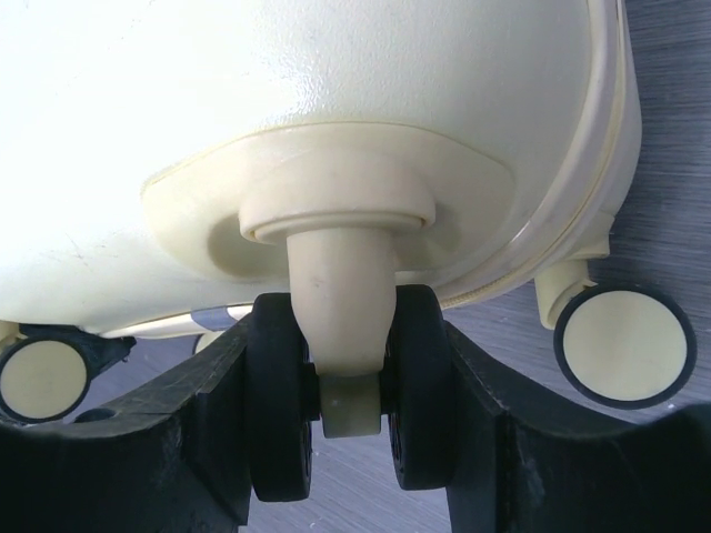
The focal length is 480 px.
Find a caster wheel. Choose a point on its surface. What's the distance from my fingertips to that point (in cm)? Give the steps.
Where the fingertips would meet: at (350, 330), depth ≈ 14.9 cm
Caster wheel: at (626, 339), depth ≈ 20.4 cm
Forward = object depth - fingertip depth = 20.4 - 14.9 = 5.5 cm
Right of the fingertips ≈ 11.7 cm
Down from the fingertips ≈ 1.1 cm
Straight-line distance = √(forward² + right² + down²) = √(5.5² + 11.7² + 1.1²) = 13.0 cm
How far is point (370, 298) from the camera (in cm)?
10.7
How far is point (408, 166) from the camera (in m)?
0.107
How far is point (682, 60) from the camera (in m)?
0.234
